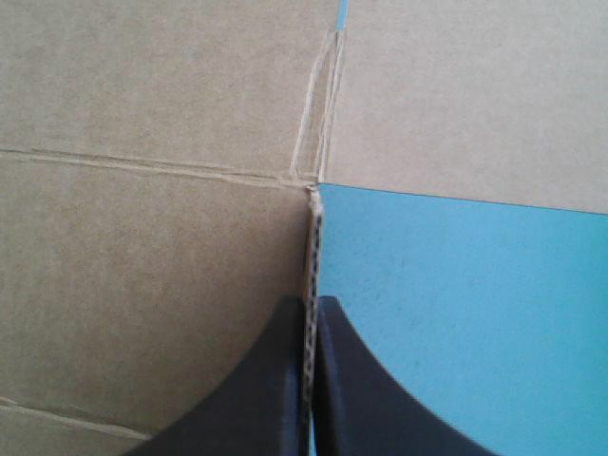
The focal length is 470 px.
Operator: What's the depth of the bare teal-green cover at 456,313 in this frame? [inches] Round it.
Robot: Looks like 15 in.
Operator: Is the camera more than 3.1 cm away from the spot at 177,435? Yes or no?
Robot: Yes
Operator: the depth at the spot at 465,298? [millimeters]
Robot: Estimated at 380 mm.
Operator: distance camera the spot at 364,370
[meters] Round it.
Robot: It's roughly 0.08 m from the lens.
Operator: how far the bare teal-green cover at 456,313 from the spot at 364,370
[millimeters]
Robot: Close to 313 mm.
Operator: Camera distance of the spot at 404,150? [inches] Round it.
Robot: Roughly 16 in.
